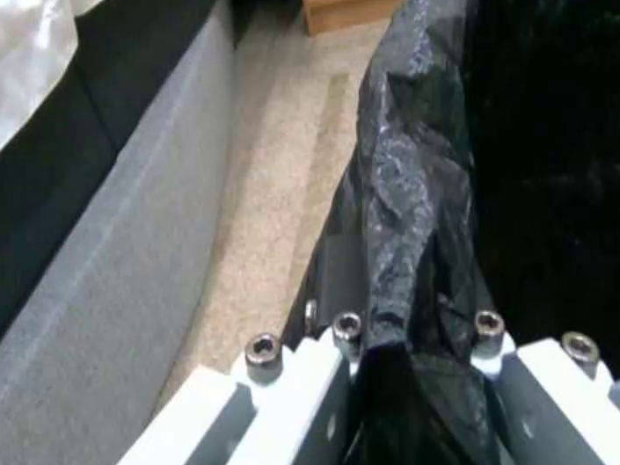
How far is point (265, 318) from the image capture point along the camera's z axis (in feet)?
1.880

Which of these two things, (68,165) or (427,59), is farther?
(68,165)

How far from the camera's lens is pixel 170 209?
0.564 meters

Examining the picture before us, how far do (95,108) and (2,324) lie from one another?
0.201 meters

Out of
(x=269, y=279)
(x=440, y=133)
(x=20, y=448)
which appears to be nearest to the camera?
(x=440, y=133)

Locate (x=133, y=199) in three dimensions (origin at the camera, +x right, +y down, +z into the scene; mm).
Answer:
(-196, -27, 499)

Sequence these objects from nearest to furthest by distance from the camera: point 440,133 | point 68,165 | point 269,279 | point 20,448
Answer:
point 440,133 → point 20,448 → point 68,165 → point 269,279

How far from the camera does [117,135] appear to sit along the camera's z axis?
1.734 ft

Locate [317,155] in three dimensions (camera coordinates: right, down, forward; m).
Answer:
(0.014, -0.104, 0.775)

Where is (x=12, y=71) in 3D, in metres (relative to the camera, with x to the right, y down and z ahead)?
(-0.217, -0.089, 0.334)

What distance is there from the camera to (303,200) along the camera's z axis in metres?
0.702

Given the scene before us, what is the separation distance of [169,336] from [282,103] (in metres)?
0.492

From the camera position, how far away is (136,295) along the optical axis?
0.495 meters

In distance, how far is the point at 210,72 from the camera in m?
0.773

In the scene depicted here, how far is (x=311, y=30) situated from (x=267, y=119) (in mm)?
314

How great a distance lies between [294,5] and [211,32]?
1.756 feet

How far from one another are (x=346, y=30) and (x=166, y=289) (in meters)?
0.733

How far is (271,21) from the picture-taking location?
4.064 ft

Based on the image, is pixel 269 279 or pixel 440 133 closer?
pixel 440 133

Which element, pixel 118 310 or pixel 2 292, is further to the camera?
pixel 118 310

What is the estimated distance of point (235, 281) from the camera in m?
0.632

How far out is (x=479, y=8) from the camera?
0.149 metres

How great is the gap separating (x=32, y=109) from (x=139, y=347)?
21.9cm
